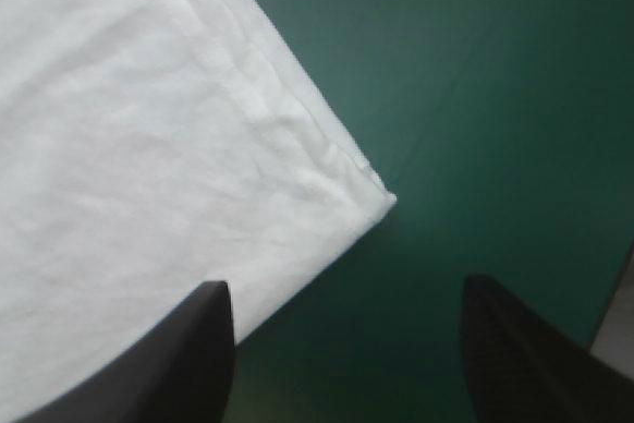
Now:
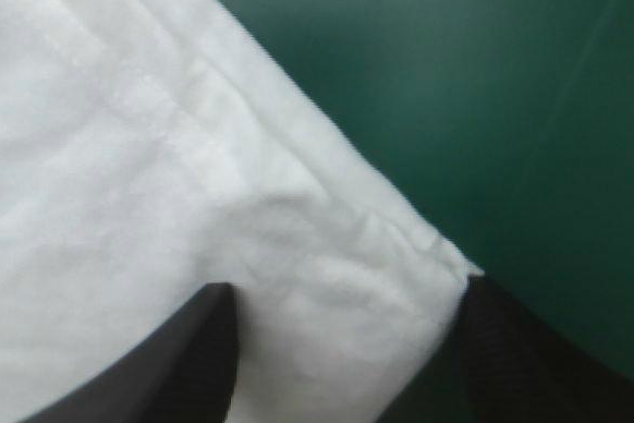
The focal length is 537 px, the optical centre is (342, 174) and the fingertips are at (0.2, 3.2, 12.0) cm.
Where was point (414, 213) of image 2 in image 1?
[356, 147]
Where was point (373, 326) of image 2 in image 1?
[324, 213]
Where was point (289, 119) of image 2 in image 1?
[295, 82]
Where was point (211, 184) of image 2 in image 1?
[247, 109]
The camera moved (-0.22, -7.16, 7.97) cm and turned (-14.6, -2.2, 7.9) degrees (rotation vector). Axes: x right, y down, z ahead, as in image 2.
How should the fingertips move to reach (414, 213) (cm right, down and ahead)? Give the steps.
In image 1: (356, 147)
Lens distortion: small
With the camera's turn undone = (356, 147) rotated by (14.6, 2.2, -7.9) degrees = (364, 2)
Shift in y = 2 − 213 = -211 px
Pixels from centre = 2 − 174 = -172 px
Depth = (focal length × move down − pixels from centre × move ahead) ÷ shift = (537 × (-7.16) − (-172) × 7.97) ÷ (-211) = (-3844.92 − (-1370.84)) ÷ (-211) = -2474.08 ÷ (-211) = 11.7 cm
Right of the camera = (x − centre x) × depth ÷ focal length = (414 − 342) × 11.7 ÷ 537 = 1.6 cm
Down from the camera = (y − centre y) × depth ÷ focal length = (213 − 174) × 11.7 ÷ 537 = 0.8 cm
Offset = (right, down, depth) − fingertips = (1.6, 0.8, 11.7) − (0.2, 3.2, 12.0) = (1.4, -2.4, -0.3) cm
Between the fingers? no
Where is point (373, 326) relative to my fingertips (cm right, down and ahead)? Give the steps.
In image 1: (324, 213)
Lens distortion: small
With the camera's turn undone = (324, 213) rotated by (14.6, 2.2, -7.9) degrees = (341, 76)
Shift in y = 76 − 326 = -250 px
Pixels from centre = 76 − 174 = -98 px
Depth = (focal length × move down − pixels from centre × move ahead) ÷ shift = (537 × (-7.16) − (-98) × 7.97) ÷ (-250) = (-3844.92 − (-781.06)) ÷ (-250) = -3063.86 ÷ (-250) = 12.3 cm
Right of the camera = (x − centre x) × depth ÷ focal length = (373 − 342) × 12.3 ÷ 537 = 0.7 cm
Down from the camera = (y − centre y) × depth ÷ focal length = (326 − 174) × 12.3 ÷ 537 = 3.5 cm
Offset = (right, down, depth) − fingertips = (0.7, 3.5, 12.3) − (0.2, 3.2, 12.0) = (0.5, 0.3, 0.3) cm
Between the fingers? yes
